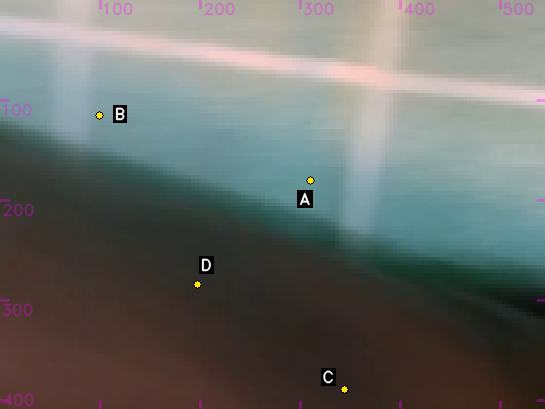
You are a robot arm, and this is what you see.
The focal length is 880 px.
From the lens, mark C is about 0.12m away.
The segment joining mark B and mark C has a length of 0.06m.
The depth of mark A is 0.14m.
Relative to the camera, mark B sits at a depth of 0.14m.
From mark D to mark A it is 0.03m.
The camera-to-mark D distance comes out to 0.12m.
